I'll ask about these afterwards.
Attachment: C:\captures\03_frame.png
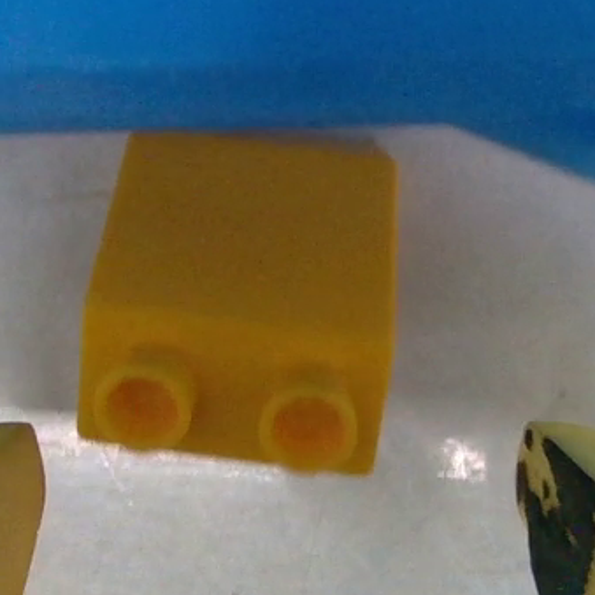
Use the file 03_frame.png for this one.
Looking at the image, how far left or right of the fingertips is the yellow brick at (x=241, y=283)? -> 4 mm to the left
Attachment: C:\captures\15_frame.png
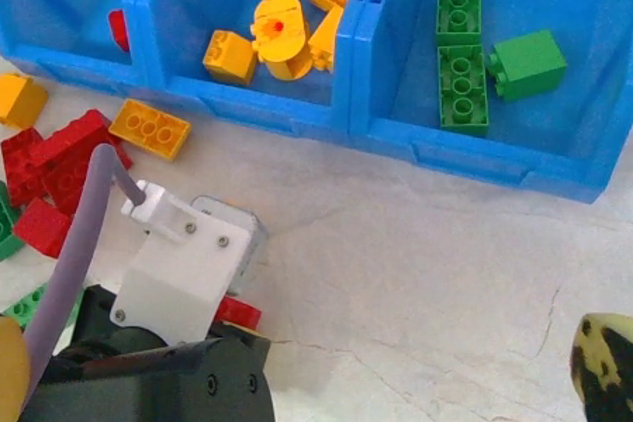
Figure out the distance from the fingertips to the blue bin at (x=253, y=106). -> around 297 mm
